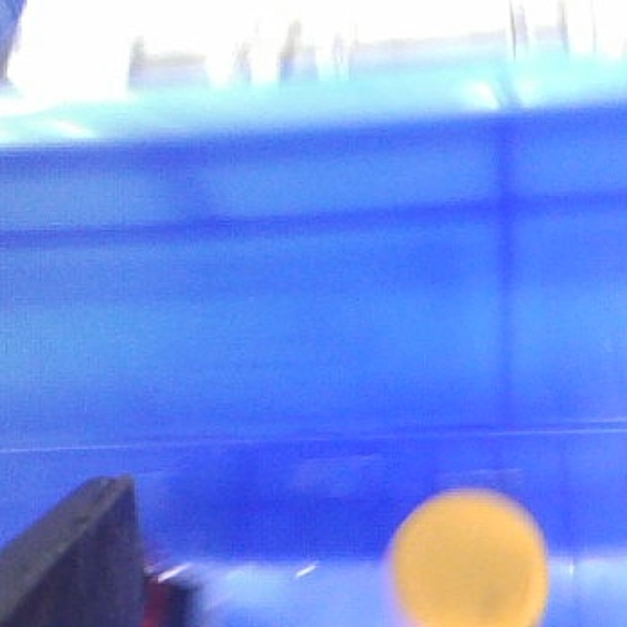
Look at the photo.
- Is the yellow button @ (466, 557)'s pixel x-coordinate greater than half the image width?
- yes
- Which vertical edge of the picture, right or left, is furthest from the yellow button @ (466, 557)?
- left
